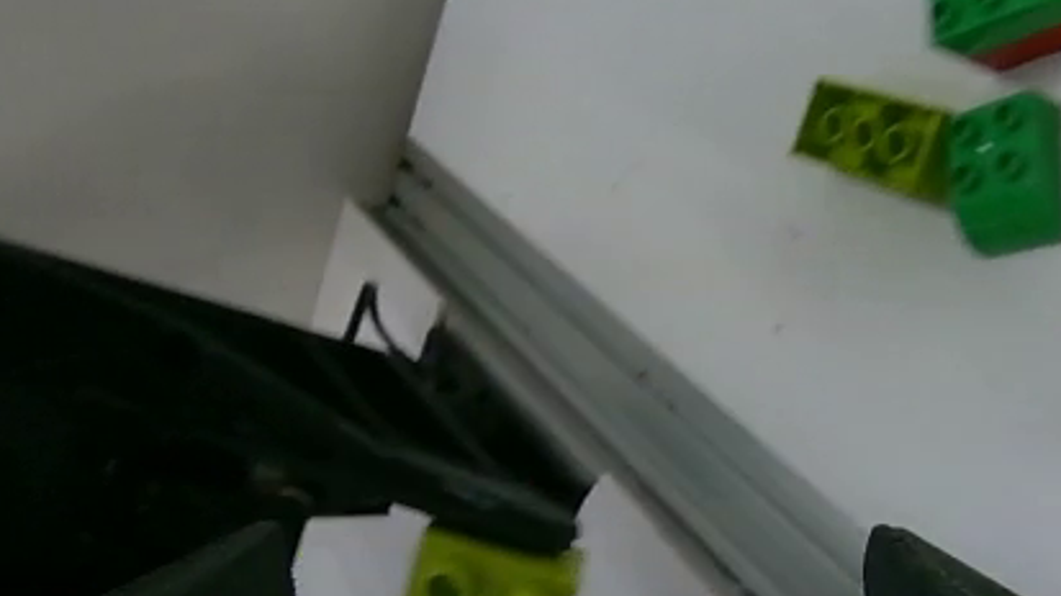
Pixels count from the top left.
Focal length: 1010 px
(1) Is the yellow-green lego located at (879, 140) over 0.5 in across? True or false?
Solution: true
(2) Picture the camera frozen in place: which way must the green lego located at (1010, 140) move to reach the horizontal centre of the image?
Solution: left
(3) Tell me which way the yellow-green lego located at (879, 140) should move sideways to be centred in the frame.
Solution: left
